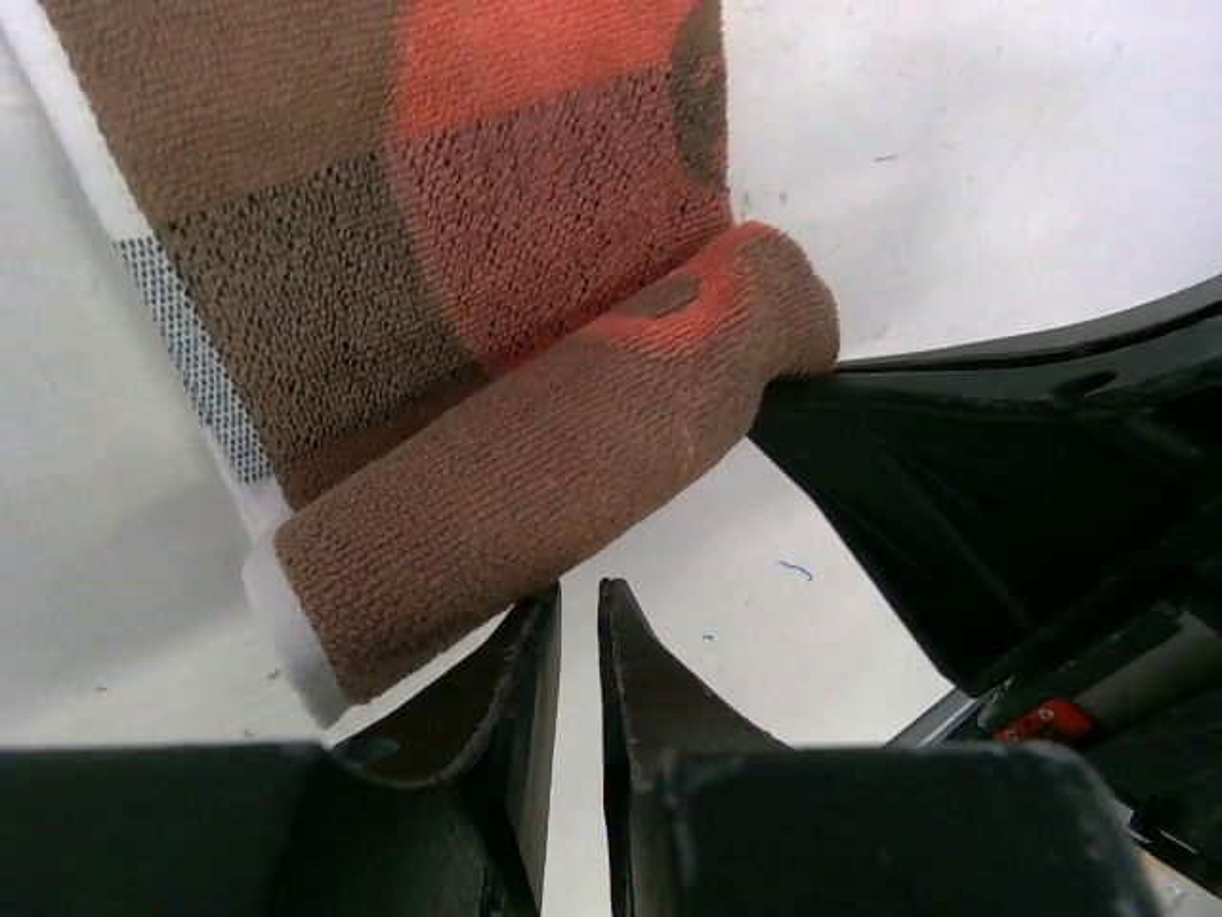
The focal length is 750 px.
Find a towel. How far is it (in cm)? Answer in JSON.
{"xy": [461, 300], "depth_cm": 15.2}
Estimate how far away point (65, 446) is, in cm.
13.2
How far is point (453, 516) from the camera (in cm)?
12.3
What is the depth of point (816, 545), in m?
0.278
